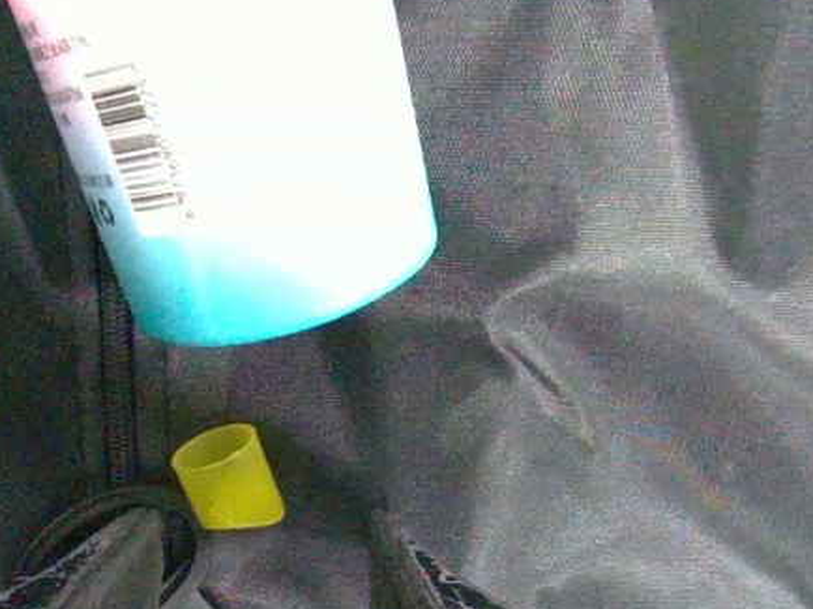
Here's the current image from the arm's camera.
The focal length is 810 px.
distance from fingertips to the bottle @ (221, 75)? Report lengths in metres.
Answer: 0.083 m.
